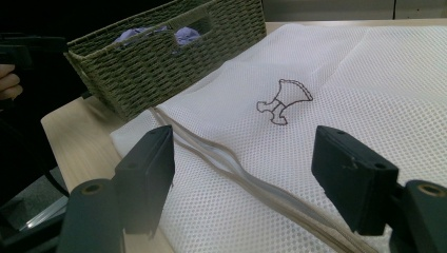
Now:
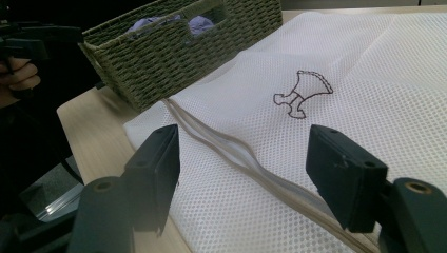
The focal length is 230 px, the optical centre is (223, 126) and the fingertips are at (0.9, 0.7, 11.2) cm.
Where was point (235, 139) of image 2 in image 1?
[220, 145]
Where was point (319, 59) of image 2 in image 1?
[300, 68]
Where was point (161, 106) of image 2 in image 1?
[149, 115]
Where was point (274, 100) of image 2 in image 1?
[257, 108]
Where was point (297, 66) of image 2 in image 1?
[279, 75]
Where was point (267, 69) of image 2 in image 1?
[251, 78]
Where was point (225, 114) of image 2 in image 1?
[210, 121]
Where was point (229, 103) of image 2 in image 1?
[214, 111]
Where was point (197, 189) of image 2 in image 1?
[183, 194]
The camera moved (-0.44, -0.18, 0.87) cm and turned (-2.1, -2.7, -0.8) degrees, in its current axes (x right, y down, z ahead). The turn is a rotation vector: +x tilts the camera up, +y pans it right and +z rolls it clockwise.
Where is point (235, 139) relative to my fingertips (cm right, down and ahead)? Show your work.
Match in image 1: (220, 145)
Lens distortion: small
Corrected for the turn = (220, 145) rotated by (2.1, 2.7, 0.8) degrees = (231, 137)
Shift in x = 231 - 235 = -4 px, too small to triangulate
Depth ≈ 25.2 cm
Right of the camera = (x - centre x) × depth / focal length = (235 - 223) × 25.2 / 230 = 1.3 cm
Down from the camera = (y - centre y) × depth / focal length = (139 - 126) × 25.2 / 230 = 1.4 cm
From the fingertips = (right, down, depth) - fingertips = (1.3, 1.4, 25.2) - (0.9, 0.7, 11.2) = (0.4, 0.7, 14.0) cm
Between the fingers? no
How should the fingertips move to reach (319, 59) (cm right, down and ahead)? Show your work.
Match in image 1: (300, 68)
Lens distortion: small
Corrected for the turn = (300, 68) rotated by (2.1, 2.7, 0.8) degrees = (314, 59)
Shift in x = 314 - 319 = -5 px, too small to triangulate
Depth ≈ 32.5 cm
Right of the camera ≈ 13.8 cm
Down from the camera ≈ -9.5 cm
From the fingertips = (right, down, depth) - fingertips = (13.8, -9.5, 32.5) - (0.9, 0.7, 11.2) = (12.9, -10.2, 21.3) cm
Between the fingers? no
